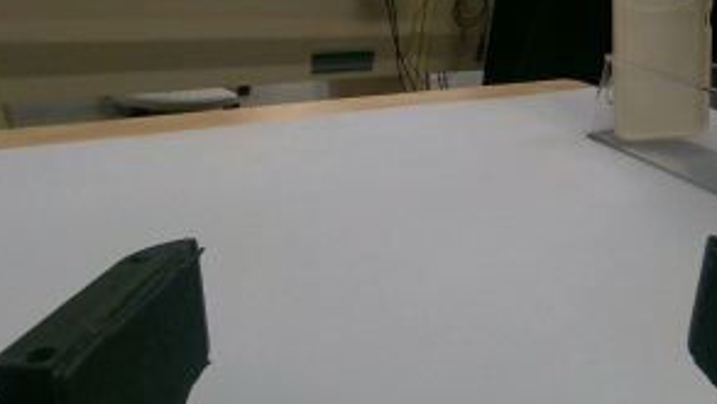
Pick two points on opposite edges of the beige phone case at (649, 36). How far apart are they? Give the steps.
Physical span ≈ 8.7 cm
Edges: (615, 36), (710, 36)
Span in the image = 710 - 615 = 95 px
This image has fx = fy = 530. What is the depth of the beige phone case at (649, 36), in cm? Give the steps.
Distance from the camera = focal length × physical span / span in the image = 530 × 8.7 / 95 = 48.5 cm
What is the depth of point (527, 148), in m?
0.447
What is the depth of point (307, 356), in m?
0.216
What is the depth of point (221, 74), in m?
1.442
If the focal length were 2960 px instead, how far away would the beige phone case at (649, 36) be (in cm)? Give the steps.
Distance from the camera = focal length × physical span / span in the image = 2960 × 8.7 / 95 = 271.1 cm
